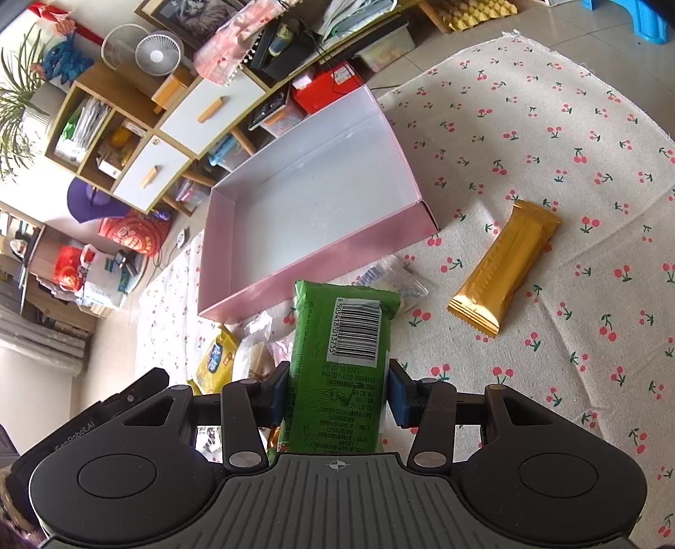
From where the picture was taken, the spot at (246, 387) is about 3.6 in away.
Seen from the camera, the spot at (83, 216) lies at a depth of 40.7 in.
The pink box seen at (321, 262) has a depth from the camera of 10.0 in.
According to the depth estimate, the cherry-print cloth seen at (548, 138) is 8.0 in from the camera.
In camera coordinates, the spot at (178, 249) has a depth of 49.3 in.
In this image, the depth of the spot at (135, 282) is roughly 58.8 in.
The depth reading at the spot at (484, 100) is 10.0 in.
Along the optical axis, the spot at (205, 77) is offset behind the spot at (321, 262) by 19.9 in.
